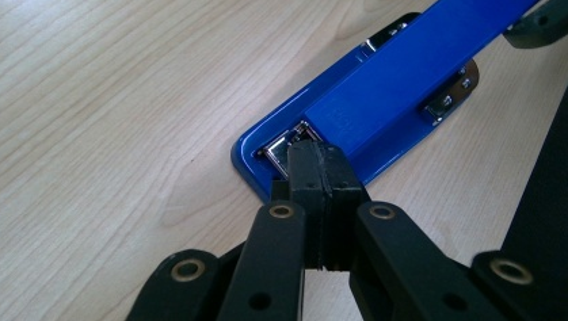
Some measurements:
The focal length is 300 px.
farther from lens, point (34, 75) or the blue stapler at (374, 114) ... point (34, 75)
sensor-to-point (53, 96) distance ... 123mm
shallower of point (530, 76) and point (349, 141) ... point (349, 141)
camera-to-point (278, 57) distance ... 150mm
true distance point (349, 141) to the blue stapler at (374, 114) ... 12mm
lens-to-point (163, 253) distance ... 113mm
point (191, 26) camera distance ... 146mm
